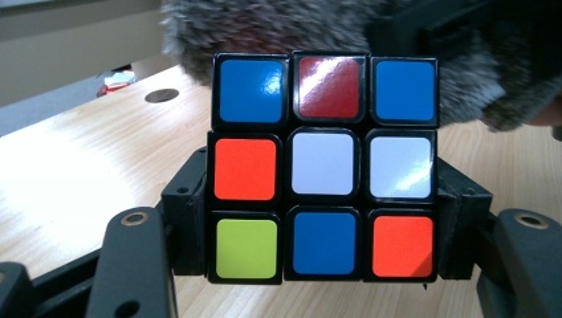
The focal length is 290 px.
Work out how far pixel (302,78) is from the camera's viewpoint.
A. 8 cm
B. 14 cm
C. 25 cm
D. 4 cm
A.
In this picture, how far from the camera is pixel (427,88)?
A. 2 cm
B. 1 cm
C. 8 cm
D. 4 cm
C.
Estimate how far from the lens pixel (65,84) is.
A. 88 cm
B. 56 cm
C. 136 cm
C.
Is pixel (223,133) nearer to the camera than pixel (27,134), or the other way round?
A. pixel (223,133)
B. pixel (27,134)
A.
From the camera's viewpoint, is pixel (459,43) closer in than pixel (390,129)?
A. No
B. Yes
A.
